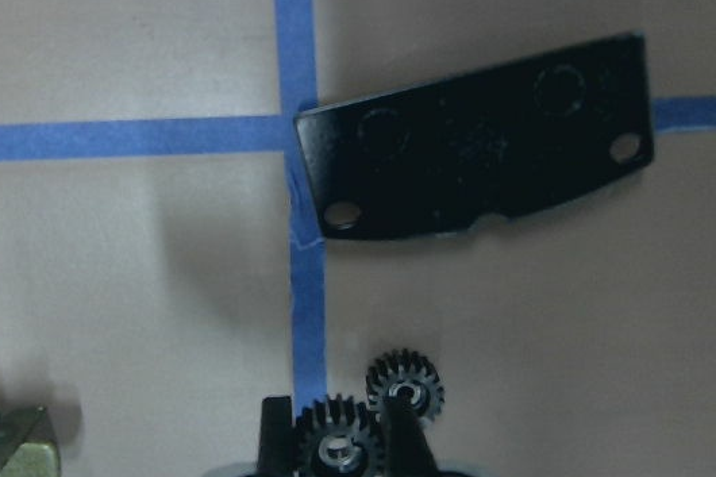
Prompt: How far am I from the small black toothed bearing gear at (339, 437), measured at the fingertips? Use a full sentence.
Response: The gap from the gripper tips to the small black toothed bearing gear at (339, 437) is around 1.2 cm.

